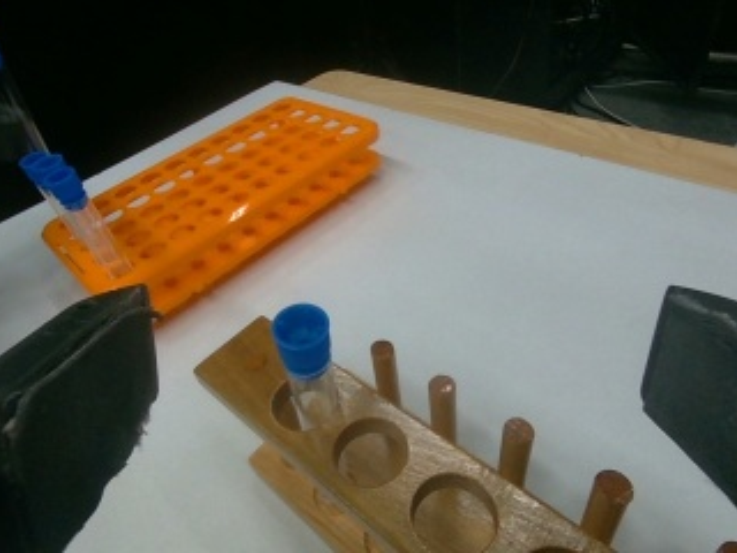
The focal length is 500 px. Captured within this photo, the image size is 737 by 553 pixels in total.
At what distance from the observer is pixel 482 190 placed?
1.283 ft

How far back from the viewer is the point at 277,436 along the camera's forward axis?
0.160 metres

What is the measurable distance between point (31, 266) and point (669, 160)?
0.537 meters

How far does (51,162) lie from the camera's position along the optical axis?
26.7 centimetres

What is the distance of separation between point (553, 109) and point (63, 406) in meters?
1.838

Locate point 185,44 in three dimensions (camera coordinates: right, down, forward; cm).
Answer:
(-42.1, -53.2, 112.6)

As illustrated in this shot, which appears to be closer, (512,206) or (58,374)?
(58,374)

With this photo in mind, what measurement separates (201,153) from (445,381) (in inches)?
12.63

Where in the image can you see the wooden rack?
(413, 485)

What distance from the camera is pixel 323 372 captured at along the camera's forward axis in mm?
146

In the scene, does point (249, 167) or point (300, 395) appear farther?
point (249, 167)

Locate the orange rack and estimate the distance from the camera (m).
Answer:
[240, 183], 0.359 m

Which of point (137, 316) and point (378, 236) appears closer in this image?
point (137, 316)

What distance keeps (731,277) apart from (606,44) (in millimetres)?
1883

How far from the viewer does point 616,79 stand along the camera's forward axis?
1.880 meters

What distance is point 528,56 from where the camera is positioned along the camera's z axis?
4.902 ft

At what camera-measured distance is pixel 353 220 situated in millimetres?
387

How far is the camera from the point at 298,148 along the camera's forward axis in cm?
38.6

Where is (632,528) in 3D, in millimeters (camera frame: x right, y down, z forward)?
(106, 102, 205)
